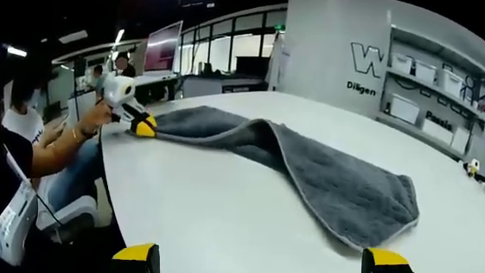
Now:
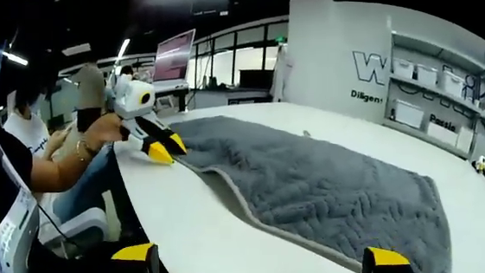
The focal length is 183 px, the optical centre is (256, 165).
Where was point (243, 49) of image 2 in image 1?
[241, 36]
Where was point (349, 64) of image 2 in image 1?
[347, 55]
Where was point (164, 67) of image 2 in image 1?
[154, 58]
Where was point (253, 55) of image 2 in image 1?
[251, 42]
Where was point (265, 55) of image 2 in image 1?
[263, 43]
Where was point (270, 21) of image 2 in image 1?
[269, 8]
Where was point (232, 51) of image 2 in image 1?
[230, 37]
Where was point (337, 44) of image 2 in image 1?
[335, 35]
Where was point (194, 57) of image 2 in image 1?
[192, 43]
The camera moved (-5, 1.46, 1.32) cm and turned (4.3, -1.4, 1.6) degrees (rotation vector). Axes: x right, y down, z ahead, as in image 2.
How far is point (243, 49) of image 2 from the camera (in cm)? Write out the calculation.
Same point in image 1: (241, 36)
Lens distortion: too large to triangulate
Estimated depth: about 402.2 cm
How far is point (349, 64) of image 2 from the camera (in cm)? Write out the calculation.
Same point in image 1: (347, 55)
Lens distortion: too large to triangulate
Estimated depth: about 218.3 cm
